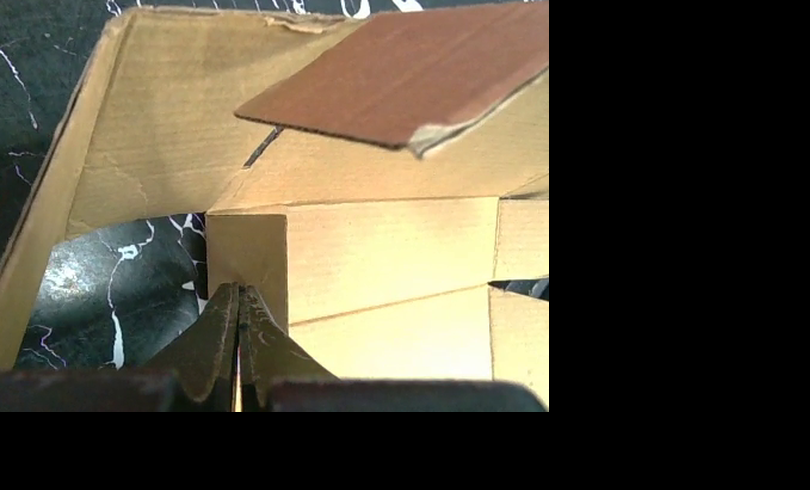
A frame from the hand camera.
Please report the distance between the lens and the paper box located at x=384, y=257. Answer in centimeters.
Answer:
Its depth is about 21.7 cm.
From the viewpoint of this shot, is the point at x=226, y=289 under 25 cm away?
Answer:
yep
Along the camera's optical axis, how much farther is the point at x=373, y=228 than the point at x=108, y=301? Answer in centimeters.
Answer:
Something like 6.6 cm.
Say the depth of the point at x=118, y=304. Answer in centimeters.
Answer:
Around 15.0 cm.
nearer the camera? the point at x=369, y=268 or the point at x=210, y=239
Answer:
That's the point at x=210, y=239.
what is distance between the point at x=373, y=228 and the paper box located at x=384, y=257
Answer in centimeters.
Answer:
Just about 1.5 cm.
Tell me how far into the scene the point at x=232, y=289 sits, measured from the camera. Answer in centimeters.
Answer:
About 13.7 cm.
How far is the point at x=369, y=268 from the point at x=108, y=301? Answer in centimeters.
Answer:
Around 11.6 cm, point to point.
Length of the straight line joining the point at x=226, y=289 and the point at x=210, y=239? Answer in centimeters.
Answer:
I'd say 3.4 cm.
